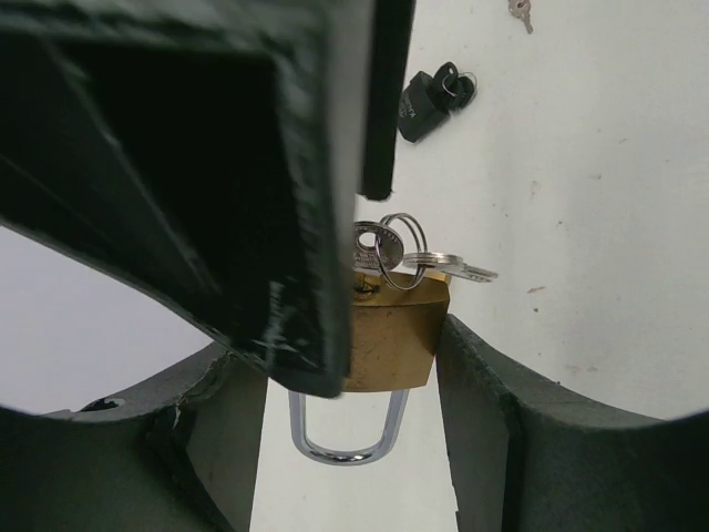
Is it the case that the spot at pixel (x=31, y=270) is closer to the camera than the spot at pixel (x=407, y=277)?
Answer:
no
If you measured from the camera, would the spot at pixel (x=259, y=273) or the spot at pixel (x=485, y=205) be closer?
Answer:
That's the spot at pixel (x=259, y=273).
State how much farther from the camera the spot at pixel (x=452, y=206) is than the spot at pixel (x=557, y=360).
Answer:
Depth difference is 3.4 in.
